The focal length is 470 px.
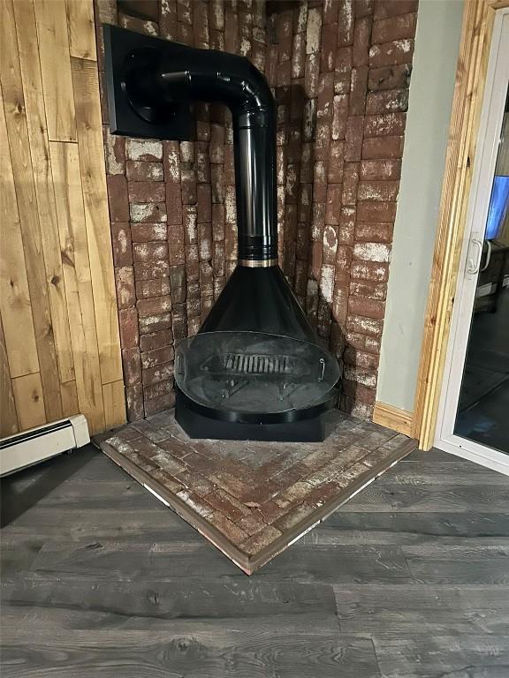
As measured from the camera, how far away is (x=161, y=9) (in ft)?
6.86

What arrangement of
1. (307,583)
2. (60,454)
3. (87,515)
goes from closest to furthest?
(307,583), (87,515), (60,454)

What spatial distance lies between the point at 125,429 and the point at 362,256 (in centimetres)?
147

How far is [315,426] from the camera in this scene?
2219 millimetres

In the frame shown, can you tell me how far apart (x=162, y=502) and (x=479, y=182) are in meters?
1.85

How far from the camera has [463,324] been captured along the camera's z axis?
2135 millimetres

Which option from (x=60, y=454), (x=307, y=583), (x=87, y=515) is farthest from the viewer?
(x=60, y=454)

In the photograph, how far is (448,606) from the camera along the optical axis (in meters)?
1.42

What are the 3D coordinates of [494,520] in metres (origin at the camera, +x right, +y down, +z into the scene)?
(0.91, 0.69, 1.79)

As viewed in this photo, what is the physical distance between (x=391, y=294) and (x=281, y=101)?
1206 mm

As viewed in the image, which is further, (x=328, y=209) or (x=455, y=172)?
(x=328, y=209)

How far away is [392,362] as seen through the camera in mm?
2338

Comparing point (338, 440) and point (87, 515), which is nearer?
point (87, 515)

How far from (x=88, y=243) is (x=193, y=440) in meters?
1.03

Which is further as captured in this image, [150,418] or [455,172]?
[150,418]

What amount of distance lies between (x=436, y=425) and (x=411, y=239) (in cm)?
90

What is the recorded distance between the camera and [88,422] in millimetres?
2287

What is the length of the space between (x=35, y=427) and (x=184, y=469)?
694 millimetres

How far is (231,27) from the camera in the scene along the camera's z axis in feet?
7.72

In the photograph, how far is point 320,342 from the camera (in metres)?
2.30

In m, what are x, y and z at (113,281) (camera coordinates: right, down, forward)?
(-0.66, -0.27, 2.21)

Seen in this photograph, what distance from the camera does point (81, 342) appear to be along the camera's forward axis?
2172 millimetres

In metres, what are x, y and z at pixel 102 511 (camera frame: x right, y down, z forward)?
(-0.59, 0.67, 1.82)
